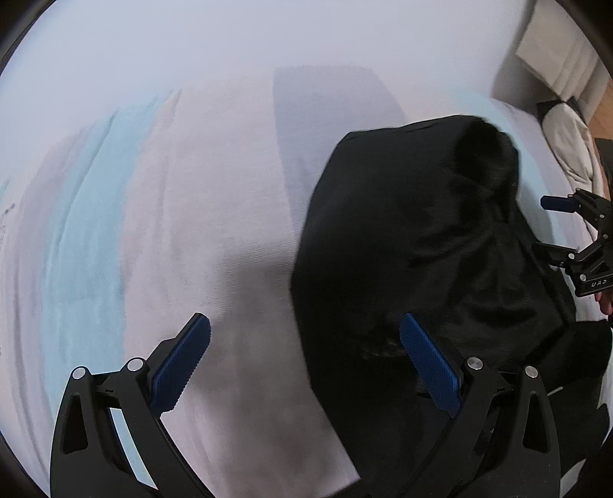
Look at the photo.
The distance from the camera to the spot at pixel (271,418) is 134 mm.
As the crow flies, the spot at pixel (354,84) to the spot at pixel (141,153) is 303 mm.
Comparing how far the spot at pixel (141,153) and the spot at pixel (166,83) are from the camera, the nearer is the spot at pixel (141,153).
